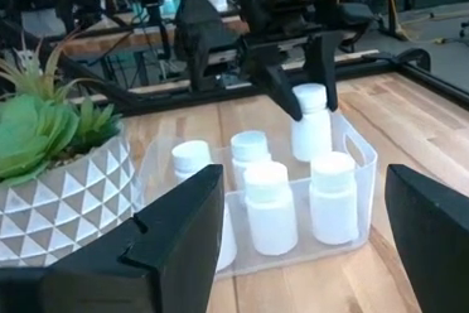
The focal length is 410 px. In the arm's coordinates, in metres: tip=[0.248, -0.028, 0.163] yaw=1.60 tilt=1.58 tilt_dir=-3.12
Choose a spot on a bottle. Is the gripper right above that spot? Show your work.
Bottle: pixel (312, 131)
Going straight down, the gripper lands: below the picture
Gap right in the picture: about 0.009 m
Gap up in the picture: about 0.272 m
Picture right, in the arm's axes = (cos(yaw), sin(yaw)) = (cos(1.60), sin(1.60)) = (-0.029, 1.000)
Picture up, in the arm's axes = (-sin(yaw), cos(yaw)) = (-1.000, -0.029)
Move = gap right * picture right + gap up * picture up = 0.009 * (-0.029, 1.000) + 0.272 * (-1.000, -0.029) = (-0.272, 0.001) m
New position = tip + move = (0.248, -0.028) + (-0.272, 0.001) = (-0.024, -0.027) m
Distance to move = sqrt((-0.272)^2 + 0.001^2) = 0.272 m
Lined up (within 0.02 m)? 0.272 >= 0.02, so no
